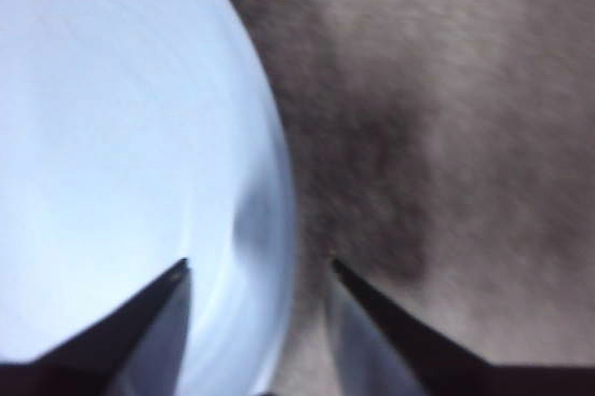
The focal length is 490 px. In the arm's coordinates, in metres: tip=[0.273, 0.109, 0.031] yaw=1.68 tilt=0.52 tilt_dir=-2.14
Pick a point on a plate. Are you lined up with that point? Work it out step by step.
Plate: pixel (94, 135)
Spot straight below the gripper: (287, 276)
Gap right in the picture ≈ -0.057 m
Gap up in the picture ≈ 0.040 m
Picture right, in the arm's axes = (cos(yaw), sin(yaw)) = (cos(1.68), sin(1.68)) = (-0.109, 0.994)
Picture up, in the arm's axes = (-sin(yaw), cos(yaw)) = (-0.994, -0.109)
Move = gap right × picture right + gap up × picture up = -0.057 × (-0.109, 0.994) + 0.040 × (-0.994, -0.109) = (-0.034, -0.061) m
Target = tip + move = (0.273, 0.109) + (-0.034, -0.061) = (0.239, 0.048) m
Distance to move = √((-0.034)² + (-0.061)²) = 0.070 m
Lined up (within 0.02 m)? 0.070 ≥ 0.02, so no
